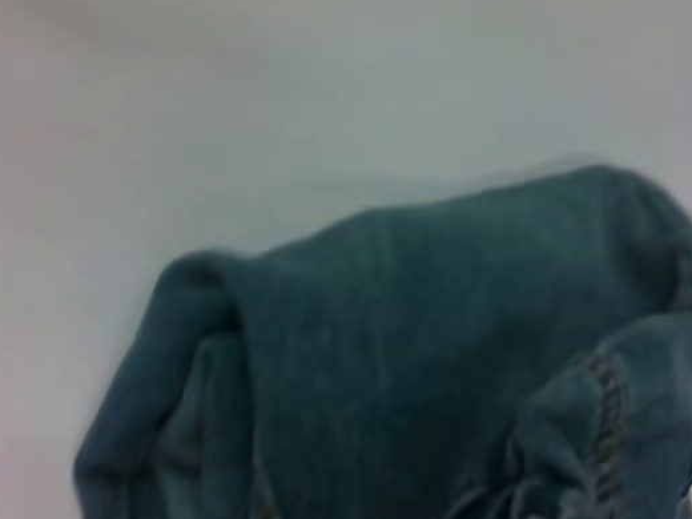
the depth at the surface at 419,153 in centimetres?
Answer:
27.9 cm
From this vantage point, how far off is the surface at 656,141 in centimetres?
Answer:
34.6 cm
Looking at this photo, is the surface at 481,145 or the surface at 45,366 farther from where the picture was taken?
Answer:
The surface at 481,145
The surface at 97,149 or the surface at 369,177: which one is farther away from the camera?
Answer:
The surface at 369,177
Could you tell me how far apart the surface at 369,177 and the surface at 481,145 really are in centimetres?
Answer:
5.3 cm
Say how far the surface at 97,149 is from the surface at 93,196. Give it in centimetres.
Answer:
1.4 cm
